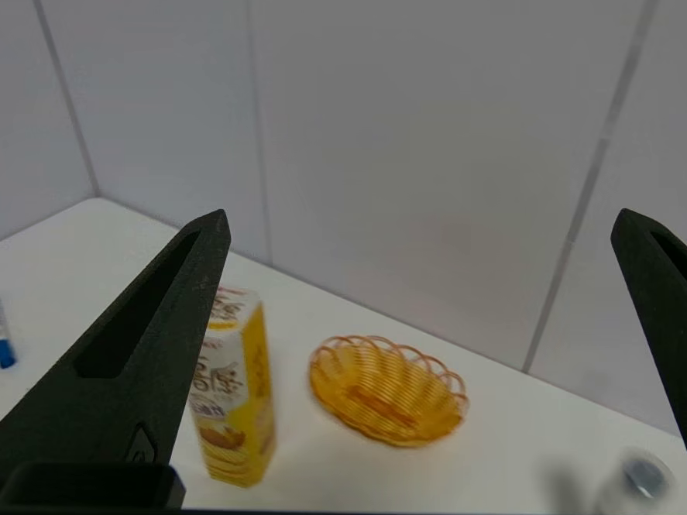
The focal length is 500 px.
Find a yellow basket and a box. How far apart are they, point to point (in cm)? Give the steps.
Yellow basket: at (383, 386), depth ≈ 57.2 cm
Box: at (232, 380), depth ≈ 40.2 cm
Gap across the image ≈ 13.4 cm
Depth gap = 57.2 − 40.2 = 17.0 cm
Distance = √(gap across the image² + depth gap²) = √(13.4² + 17.0²) = 21.6 cm
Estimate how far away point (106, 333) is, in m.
0.081
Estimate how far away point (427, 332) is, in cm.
68.1
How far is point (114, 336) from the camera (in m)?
0.082
